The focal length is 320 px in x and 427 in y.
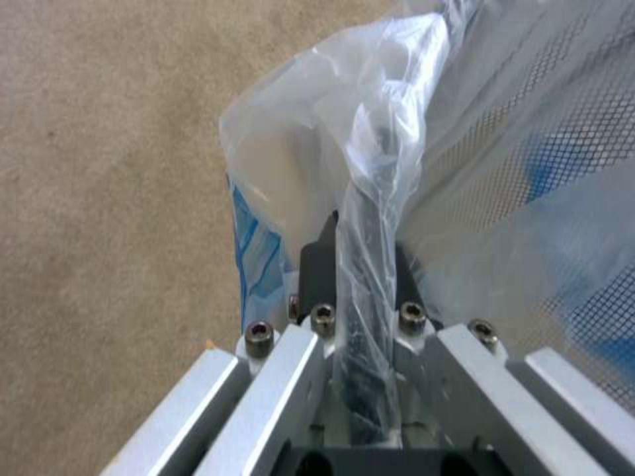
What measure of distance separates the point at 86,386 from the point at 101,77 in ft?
1.03

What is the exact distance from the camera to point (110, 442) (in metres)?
0.36

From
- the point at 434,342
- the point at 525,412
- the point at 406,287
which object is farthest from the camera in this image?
the point at 406,287

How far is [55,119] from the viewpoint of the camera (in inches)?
16.36

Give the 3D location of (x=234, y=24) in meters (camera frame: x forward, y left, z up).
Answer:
(0.561, 0.145, 0.284)

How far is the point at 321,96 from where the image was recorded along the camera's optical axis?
0.15 m

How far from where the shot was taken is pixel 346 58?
0.486 ft

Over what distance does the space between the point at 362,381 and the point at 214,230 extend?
1.353 ft

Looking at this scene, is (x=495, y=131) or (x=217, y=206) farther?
(x=217, y=206)

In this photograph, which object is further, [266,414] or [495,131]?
[495,131]

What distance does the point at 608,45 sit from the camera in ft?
0.53

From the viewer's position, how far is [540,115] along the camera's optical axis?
7.40 inches

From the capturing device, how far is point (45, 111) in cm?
41.1

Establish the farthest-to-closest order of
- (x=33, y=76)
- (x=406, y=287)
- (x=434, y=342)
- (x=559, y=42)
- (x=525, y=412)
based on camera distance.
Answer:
1. (x=33, y=76)
2. (x=559, y=42)
3. (x=406, y=287)
4. (x=434, y=342)
5. (x=525, y=412)

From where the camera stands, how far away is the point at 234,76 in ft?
1.75

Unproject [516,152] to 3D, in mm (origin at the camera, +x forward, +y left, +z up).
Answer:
(200, -124, 41)

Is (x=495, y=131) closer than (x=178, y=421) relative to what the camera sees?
No

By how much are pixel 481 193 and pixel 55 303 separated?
45.7 centimetres

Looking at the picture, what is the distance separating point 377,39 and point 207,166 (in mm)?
400

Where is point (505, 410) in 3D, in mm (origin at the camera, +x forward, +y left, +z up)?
(67, -39, -27)

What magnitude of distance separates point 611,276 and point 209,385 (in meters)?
0.23

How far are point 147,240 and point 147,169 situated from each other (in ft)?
0.26

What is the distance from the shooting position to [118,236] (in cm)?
42.4
